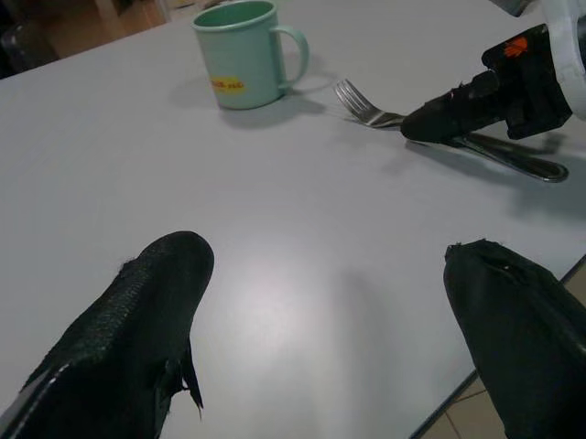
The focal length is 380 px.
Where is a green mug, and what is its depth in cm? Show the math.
Location: (244, 52)
Edge pixels: (206, 67), (303, 35)
Apparent size = sqrt((303 - 206)**2 + (67 - 35)**2) = 102 px
Actual size ~ 9.3 cm
Depth = focal length * actual size / apparent size = 380 * 9.3 / 102 = 34.6 cm
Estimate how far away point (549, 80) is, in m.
0.197
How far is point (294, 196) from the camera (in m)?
0.260
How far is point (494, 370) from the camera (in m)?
0.078
